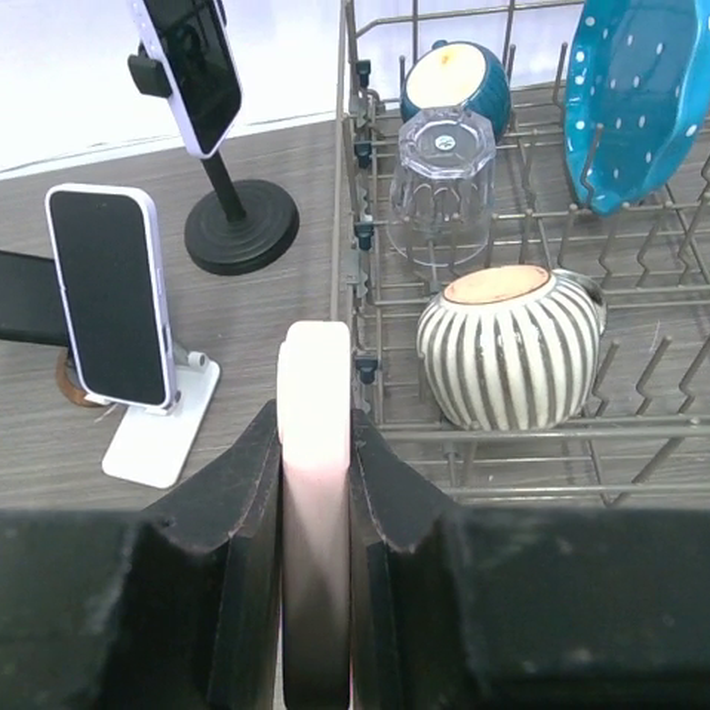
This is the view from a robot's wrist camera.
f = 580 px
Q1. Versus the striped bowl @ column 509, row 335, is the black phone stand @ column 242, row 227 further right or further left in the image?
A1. left

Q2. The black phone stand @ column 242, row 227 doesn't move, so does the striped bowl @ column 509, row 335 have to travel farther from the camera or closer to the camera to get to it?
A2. farther

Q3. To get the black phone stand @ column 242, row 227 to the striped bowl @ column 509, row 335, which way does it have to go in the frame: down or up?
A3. down

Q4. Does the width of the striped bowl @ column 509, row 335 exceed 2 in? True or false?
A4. True

